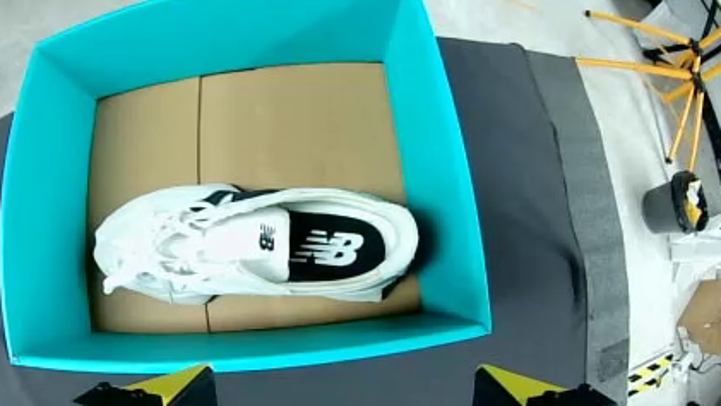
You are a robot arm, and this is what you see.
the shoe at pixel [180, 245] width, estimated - 75 mm
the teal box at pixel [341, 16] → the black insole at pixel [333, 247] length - 218 mm
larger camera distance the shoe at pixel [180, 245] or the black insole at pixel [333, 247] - the black insole
